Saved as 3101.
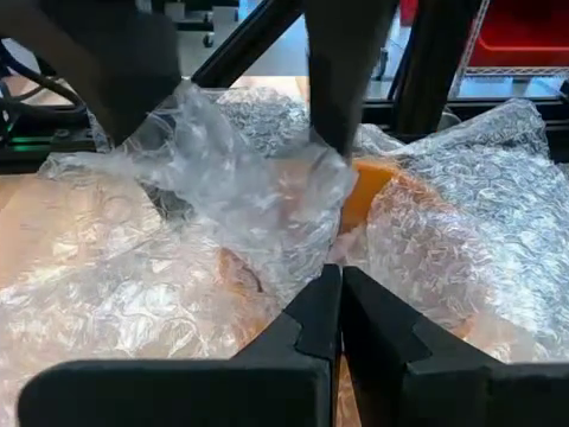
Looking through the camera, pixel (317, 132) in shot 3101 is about eleven centimetres away.
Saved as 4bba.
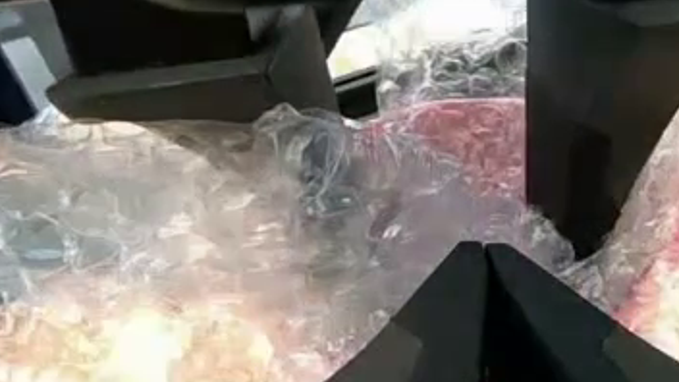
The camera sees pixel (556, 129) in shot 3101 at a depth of thirty-five centimetres.
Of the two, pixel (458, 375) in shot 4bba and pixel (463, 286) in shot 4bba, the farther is pixel (463, 286) in shot 4bba.
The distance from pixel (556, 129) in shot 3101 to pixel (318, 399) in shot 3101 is forty-two centimetres.
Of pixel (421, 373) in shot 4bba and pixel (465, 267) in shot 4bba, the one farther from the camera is pixel (465, 267) in shot 4bba.
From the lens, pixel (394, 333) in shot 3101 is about seven centimetres away.
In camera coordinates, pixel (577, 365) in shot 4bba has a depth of six centimetres.
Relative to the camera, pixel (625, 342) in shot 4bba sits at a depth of seven centimetres.
